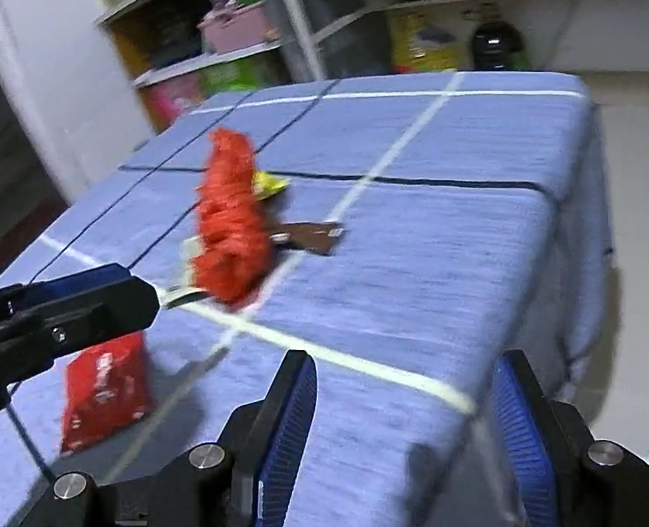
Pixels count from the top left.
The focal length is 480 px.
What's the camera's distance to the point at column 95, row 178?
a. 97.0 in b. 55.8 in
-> b
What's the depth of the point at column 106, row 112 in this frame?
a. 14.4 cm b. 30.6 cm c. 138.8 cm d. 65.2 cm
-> c
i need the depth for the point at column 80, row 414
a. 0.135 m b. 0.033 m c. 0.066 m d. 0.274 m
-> d
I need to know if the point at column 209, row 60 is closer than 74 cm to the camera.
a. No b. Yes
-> a
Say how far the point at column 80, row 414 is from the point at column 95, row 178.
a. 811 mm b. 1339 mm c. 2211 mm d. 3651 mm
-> b
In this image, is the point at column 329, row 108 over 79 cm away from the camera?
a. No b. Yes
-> a
